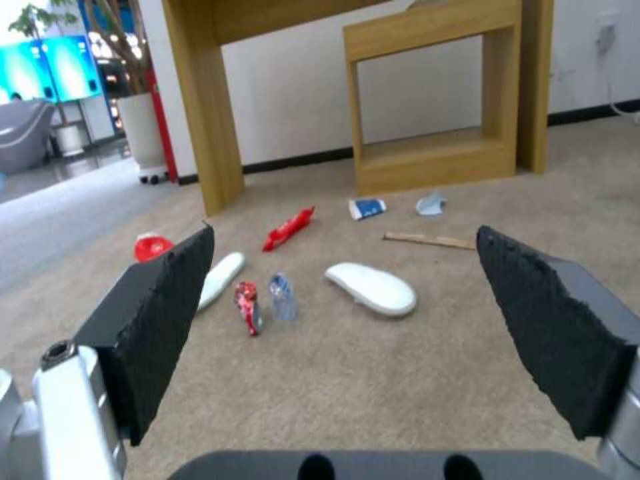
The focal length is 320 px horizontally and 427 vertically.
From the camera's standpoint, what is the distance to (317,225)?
1.143m

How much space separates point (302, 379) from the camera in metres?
0.570

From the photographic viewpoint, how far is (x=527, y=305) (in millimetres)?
97

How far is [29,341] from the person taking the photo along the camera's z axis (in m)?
0.850

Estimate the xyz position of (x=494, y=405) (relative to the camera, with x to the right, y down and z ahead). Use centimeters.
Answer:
(25.4, 18.0, 46.6)

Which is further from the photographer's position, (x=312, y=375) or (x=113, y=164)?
(x=113, y=164)

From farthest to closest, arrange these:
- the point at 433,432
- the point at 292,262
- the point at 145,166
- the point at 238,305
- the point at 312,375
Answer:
the point at 145,166, the point at 292,262, the point at 238,305, the point at 312,375, the point at 433,432

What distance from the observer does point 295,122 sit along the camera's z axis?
1.937 m

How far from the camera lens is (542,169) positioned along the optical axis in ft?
3.766

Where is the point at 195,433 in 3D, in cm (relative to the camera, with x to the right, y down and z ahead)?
(-20.4, 23.4, 51.9)

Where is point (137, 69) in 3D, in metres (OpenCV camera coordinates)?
(-1.357, -0.958, 2.350)

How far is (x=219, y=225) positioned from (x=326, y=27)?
3.455ft

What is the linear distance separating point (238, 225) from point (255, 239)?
19.0 cm

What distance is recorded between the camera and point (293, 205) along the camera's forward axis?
1377mm

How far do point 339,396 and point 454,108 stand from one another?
1.581 meters

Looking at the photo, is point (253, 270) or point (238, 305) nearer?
point (238, 305)

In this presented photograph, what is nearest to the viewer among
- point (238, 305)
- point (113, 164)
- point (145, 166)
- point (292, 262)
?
point (238, 305)

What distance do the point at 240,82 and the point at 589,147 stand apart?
177.1 cm

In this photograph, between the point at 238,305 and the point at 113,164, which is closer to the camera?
the point at 238,305

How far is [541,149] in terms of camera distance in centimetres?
113.0

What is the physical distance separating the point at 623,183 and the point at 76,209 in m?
2.883

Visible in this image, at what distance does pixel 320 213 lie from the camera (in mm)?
1240

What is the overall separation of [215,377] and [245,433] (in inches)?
5.61
